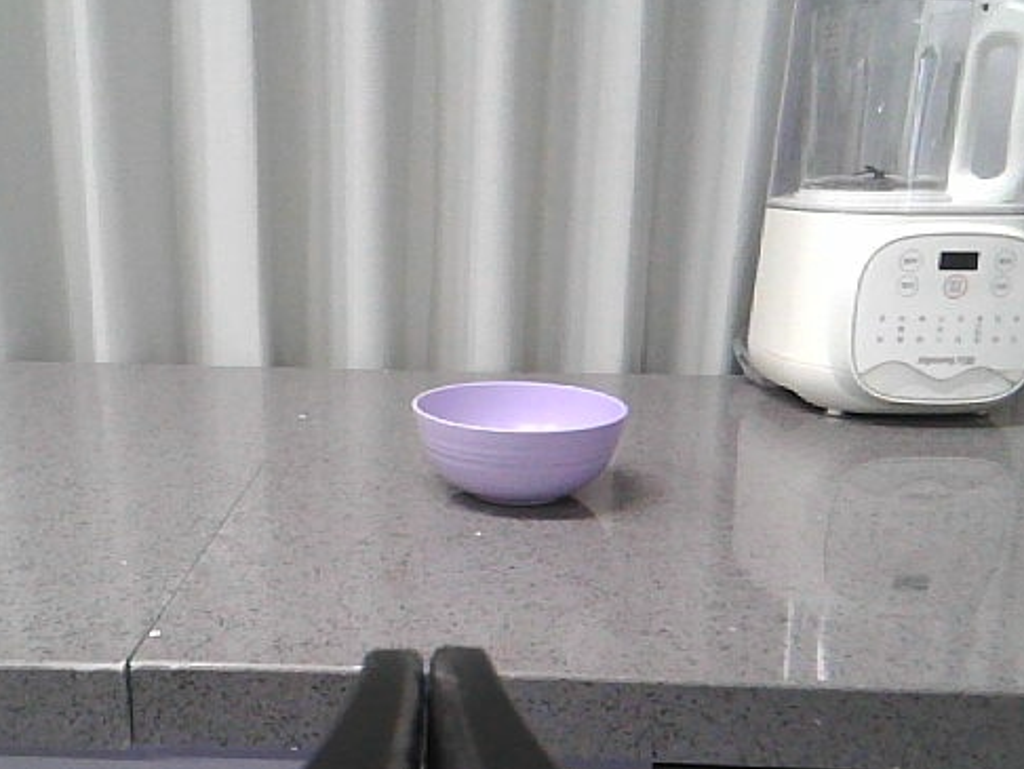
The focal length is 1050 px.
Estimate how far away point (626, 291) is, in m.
1.037
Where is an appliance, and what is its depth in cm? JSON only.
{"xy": [900, 266], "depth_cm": 80.4}
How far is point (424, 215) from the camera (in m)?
1.041
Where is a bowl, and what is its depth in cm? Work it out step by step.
Position in the image: (510, 443)
Edges: (422, 443), (616, 443)
Size in the image = 616 - 422 = 194 px
Real size ≈ 11.6 cm
Distance from the camera = focal length × real size / size in the image = 1050 × 11.6 / 194 = 62.8 cm
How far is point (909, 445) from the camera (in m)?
0.794
